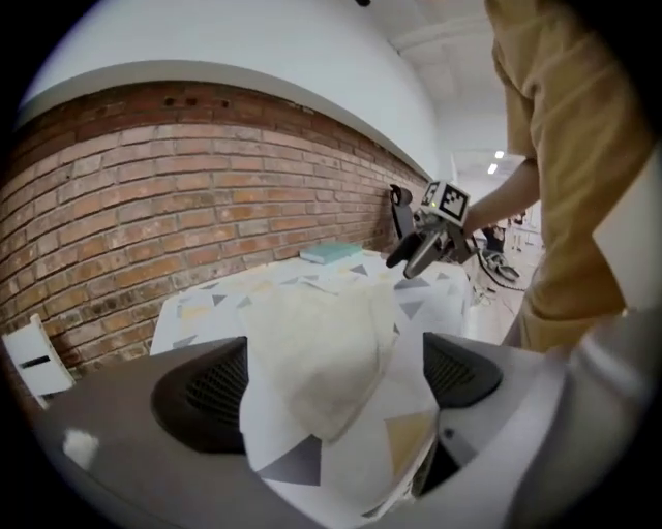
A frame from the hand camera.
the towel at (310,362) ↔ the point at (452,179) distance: 321 centimetres
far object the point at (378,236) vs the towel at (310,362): the point at (378,236)
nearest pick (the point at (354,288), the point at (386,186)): the point at (354,288)
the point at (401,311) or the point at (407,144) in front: the point at (401,311)
